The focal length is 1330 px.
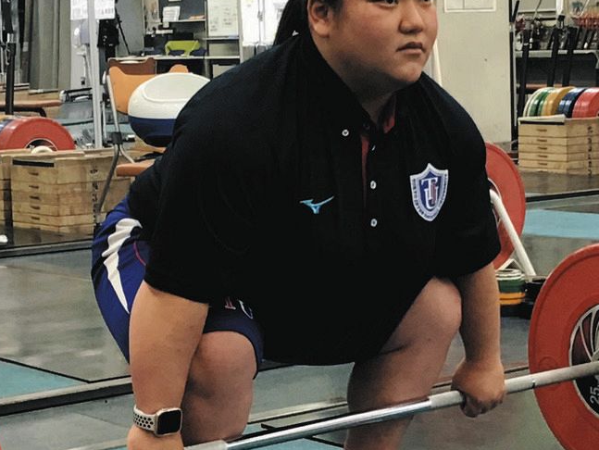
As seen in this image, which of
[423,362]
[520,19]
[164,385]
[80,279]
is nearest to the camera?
[164,385]

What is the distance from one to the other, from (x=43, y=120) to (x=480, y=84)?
3.64 m

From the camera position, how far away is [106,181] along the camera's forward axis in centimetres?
664

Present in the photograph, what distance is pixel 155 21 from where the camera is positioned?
9800 millimetres

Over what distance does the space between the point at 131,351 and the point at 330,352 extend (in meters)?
0.35

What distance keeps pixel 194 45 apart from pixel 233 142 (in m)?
8.33

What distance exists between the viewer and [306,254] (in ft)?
6.00

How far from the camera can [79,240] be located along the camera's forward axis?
6.14m

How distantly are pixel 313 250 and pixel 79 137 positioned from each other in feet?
25.9

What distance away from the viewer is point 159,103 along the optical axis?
582 cm

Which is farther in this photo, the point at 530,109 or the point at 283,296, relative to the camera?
the point at 530,109

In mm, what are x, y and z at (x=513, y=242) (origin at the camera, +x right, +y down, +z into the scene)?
(608, 49, 3757)

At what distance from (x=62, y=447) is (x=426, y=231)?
1126mm

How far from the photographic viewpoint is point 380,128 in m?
1.87

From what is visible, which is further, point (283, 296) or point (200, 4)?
point (200, 4)

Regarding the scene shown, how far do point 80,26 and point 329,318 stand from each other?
7.91 metres

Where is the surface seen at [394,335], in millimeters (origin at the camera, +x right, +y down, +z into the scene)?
(146, 169, 2023)

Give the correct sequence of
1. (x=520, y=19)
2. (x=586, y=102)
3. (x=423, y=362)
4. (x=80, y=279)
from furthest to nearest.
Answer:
(x=520, y=19) > (x=586, y=102) > (x=80, y=279) > (x=423, y=362)

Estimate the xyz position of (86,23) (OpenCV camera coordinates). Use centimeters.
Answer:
(-150, -142, 951)

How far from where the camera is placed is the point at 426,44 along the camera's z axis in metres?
1.79

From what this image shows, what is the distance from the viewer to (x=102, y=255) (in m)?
2.07

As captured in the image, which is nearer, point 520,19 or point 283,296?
point 283,296

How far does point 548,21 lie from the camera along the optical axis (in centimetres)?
1192
